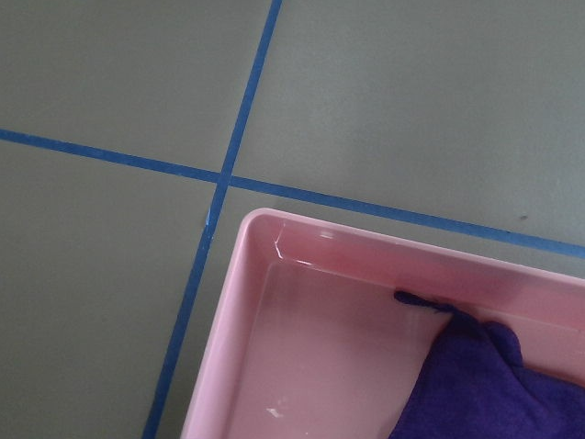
Which has the larger depth value, the surface at x=119, y=351 or the surface at x=117, y=50?
=> Of the surface at x=119, y=351 and the surface at x=117, y=50, the more distant from the viewpoint is the surface at x=117, y=50.
Estimate how far from the lens the surface at x=464, y=43 is. [m]
=> The camera sees the surface at x=464, y=43 at a depth of 0.415 meters.
please estimate depth for the surface at x=6, y=276
[m]
=> The range from the camera to the surface at x=6, y=276 is 0.358 meters.
